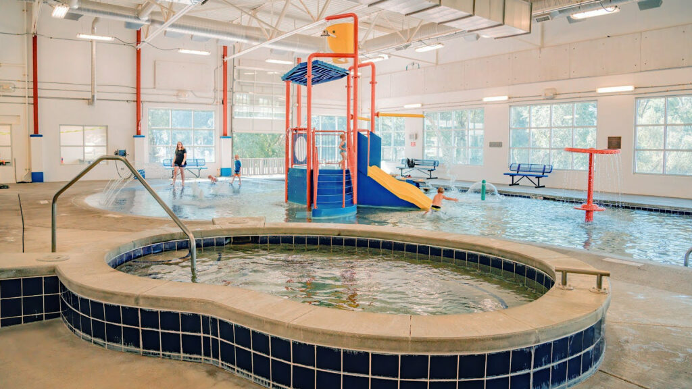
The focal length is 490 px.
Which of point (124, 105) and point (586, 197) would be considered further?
point (124, 105)

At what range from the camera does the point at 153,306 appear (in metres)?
3.10

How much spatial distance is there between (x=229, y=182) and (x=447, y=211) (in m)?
9.76

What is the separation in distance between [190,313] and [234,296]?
0.29 m

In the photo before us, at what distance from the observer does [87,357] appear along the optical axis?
3.03 meters

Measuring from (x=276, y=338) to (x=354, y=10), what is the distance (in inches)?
573

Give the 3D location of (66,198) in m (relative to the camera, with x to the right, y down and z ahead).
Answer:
(-6.63, 0.09, 11.54)

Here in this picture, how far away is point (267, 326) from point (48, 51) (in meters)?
18.6

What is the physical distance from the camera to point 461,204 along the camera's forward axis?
1196cm

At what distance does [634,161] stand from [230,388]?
50.1ft

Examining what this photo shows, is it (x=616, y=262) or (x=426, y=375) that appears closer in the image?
(x=426, y=375)

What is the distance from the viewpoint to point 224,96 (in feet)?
68.6

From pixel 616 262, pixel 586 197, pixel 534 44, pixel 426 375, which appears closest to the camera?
pixel 426 375

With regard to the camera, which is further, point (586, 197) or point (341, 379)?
point (586, 197)

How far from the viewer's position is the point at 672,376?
268 centimetres

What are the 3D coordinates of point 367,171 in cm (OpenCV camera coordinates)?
(51, -52, 1126)

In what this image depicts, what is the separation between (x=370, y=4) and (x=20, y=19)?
1364 cm

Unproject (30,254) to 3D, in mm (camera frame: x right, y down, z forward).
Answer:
(-2646, 507, 4074)

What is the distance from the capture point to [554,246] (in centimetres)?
617

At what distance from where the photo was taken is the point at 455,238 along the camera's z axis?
5.53 m

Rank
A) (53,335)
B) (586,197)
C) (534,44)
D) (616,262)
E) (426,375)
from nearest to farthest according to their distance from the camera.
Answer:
1. (426,375)
2. (53,335)
3. (616,262)
4. (586,197)
5. (534,44)

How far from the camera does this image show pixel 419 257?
18.9 feet

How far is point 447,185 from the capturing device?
16.8 m
